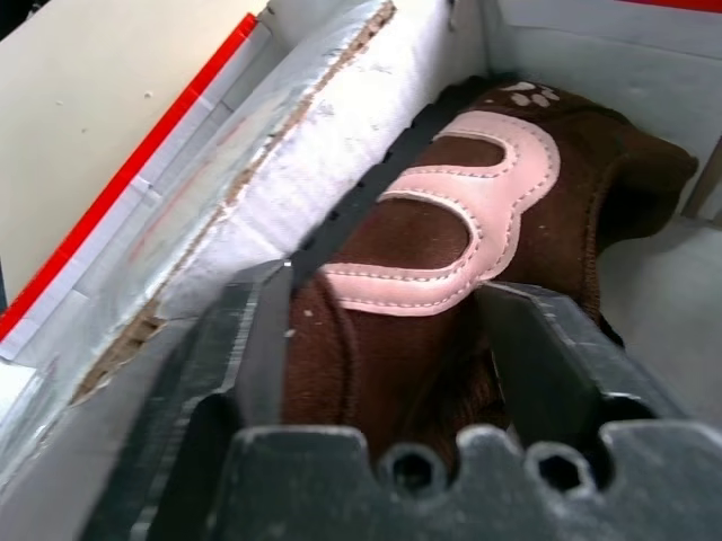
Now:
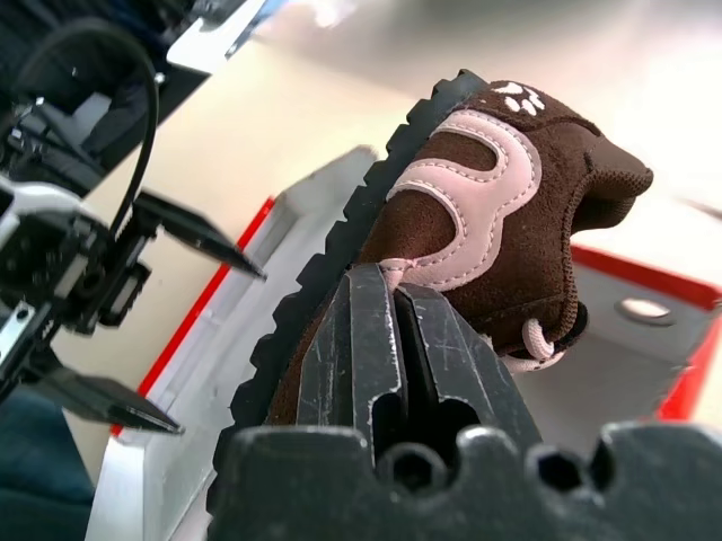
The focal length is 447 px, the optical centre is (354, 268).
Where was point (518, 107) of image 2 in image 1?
moved
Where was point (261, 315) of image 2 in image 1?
[244, 116]
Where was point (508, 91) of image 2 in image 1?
moved
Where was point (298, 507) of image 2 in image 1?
on the gripper
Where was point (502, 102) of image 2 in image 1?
moved
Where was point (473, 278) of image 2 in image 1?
moved
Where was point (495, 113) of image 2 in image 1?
moved
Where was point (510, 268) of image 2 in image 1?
moved
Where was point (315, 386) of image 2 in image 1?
on the gripper
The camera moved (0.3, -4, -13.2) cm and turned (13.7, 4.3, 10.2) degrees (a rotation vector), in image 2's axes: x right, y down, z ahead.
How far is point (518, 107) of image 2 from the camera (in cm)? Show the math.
Match in image 1: it moved, so can't triangulate
Estimated depth ≈ 13.3 cm
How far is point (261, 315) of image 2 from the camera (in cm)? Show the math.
Match in image 1: (244, 116)
Lens distortion: small
Corrected for the turn = (244, 116) rotated by (-13.7, -4.3, -10.2) degrees = (198, 250)
Shift in y = 250 − 315 = -65 px
Pixels from centre = 250 − 268 = -18 px
Depth = (focal length × move down − pixels from centre × move ahead) / shift = (447 × (-4) − (-18) × (-13.2)) / (-65) = (-1788 − 237.6) / (-65) = -2025.6 / (-65) = 31.2 cm
